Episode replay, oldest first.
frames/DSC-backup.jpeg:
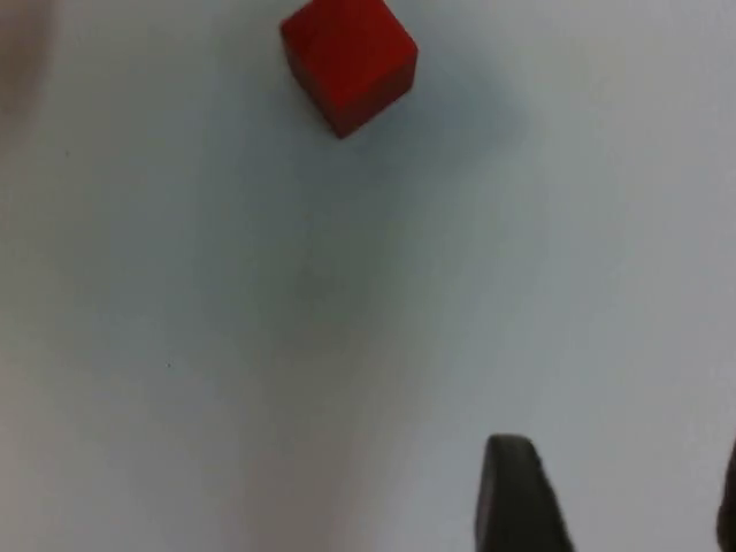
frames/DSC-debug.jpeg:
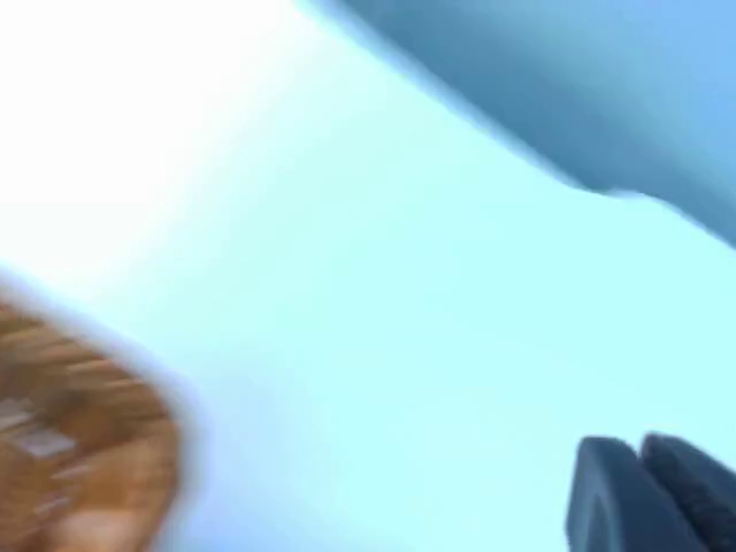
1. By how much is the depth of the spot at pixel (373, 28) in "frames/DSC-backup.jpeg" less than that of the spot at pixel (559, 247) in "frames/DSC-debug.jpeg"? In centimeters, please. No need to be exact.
13 centimeters
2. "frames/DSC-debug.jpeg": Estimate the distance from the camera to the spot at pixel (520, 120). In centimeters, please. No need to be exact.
50 centimeters
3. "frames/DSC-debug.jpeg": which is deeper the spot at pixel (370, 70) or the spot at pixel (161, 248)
the spot at pixel (370, 70)
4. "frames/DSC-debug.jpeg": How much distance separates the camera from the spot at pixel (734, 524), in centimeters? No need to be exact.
10 centimeters
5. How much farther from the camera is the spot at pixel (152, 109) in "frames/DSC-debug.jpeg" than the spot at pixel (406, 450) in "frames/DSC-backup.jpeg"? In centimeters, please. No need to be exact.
6 centimeters
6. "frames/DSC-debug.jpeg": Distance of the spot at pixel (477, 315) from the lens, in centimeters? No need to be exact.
45 centimeters
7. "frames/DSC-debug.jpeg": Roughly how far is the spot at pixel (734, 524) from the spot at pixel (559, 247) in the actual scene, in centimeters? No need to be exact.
39 centimeters
